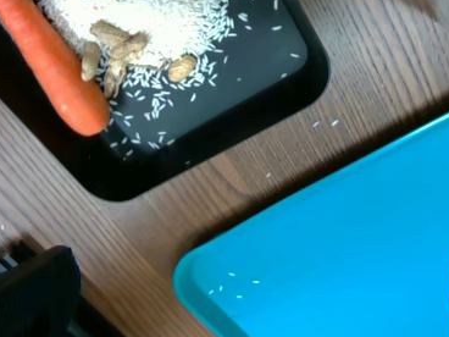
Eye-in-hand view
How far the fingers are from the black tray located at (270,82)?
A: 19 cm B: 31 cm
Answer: A
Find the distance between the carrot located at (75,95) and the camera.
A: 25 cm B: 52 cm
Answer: A
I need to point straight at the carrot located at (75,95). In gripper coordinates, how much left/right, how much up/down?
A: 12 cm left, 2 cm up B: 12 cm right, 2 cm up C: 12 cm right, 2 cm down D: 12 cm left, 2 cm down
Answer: D
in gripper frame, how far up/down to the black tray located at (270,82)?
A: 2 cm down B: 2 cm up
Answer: A
